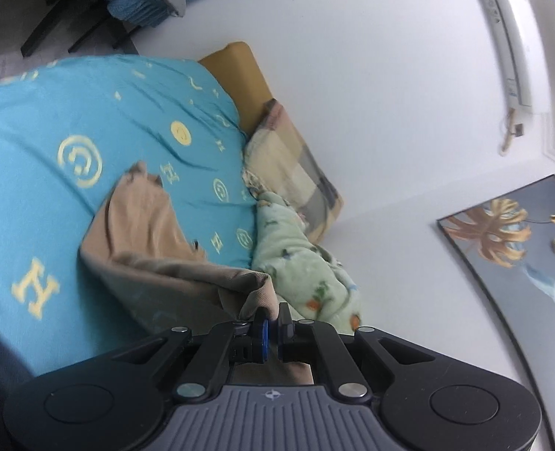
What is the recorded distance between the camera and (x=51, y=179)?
0.244m

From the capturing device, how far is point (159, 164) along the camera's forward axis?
19.23 inches

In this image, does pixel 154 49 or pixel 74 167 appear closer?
pixel 74 167

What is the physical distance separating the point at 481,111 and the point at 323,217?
119.1 cm

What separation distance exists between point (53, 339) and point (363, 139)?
1.470 meters

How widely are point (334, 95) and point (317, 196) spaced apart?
0.522m

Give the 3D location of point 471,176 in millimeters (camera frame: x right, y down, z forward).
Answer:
(1236, -331, 1427)

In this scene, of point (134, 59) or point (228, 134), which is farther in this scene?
point (228, 134)

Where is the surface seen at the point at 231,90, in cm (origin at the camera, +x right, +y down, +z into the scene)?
(-19.8, -58.8, 109.4)

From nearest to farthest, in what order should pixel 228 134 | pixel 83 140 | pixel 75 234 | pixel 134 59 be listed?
pixel 75 234
pixel 83 140
pixel 134 59
pixel 228 134

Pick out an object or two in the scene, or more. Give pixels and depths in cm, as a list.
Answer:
- tan garment (149,226): 33.8 cm
- checked pillow (293,171): 118.4 cm
- bed (49,134): 24.9 cm

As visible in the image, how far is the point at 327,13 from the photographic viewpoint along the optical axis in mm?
1023

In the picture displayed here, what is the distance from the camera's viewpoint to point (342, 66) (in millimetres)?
1168

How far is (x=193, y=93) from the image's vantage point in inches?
29.28

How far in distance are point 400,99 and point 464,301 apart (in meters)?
1.021

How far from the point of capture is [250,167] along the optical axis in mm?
1041

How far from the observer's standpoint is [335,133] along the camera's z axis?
4.440 ft

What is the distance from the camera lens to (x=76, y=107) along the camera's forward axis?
305 mm
